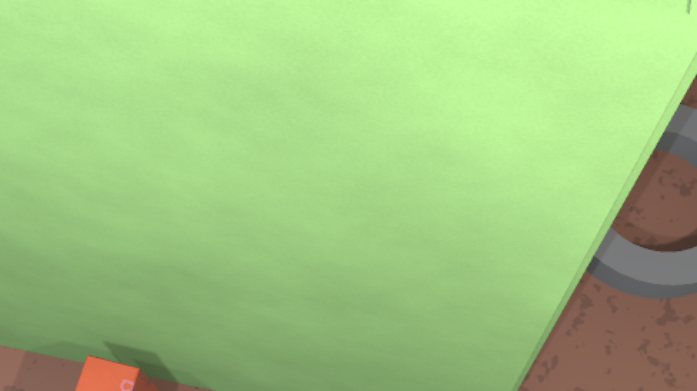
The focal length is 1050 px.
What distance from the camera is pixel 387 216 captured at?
300mm

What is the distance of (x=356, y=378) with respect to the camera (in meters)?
0.488

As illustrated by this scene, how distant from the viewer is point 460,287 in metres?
0.342

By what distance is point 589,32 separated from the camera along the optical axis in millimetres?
198

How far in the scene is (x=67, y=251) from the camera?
399 millimetres

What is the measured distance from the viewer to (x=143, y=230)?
0.357 m

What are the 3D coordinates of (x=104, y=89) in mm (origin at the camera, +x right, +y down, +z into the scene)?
(-61, -27, 263)

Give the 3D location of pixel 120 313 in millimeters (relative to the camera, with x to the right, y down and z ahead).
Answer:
(-103, 53, 469)

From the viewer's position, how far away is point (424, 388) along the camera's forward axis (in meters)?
0.477

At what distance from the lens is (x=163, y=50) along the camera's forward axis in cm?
23.8

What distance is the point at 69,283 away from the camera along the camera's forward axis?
1.446 feet

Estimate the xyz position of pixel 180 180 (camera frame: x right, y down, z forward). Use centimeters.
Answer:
(-4.9, -0.4, 30.8)
